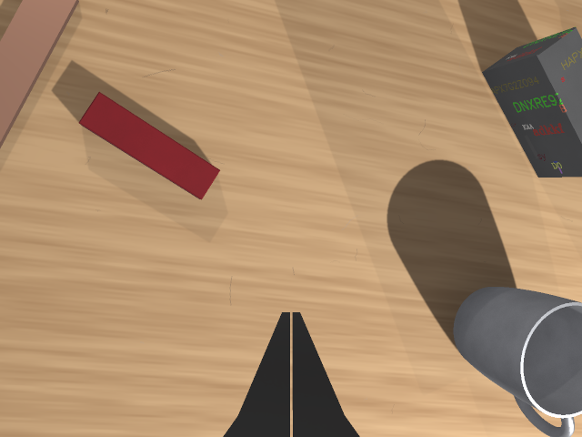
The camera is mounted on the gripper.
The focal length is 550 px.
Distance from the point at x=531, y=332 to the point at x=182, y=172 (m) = 0.289
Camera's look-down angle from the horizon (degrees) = 74
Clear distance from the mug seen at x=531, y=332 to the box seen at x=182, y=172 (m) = 0.254
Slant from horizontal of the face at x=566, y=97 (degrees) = 0
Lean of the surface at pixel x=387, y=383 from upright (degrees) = 90
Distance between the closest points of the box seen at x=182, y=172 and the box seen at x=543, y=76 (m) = 0.259
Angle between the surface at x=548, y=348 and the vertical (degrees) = 5
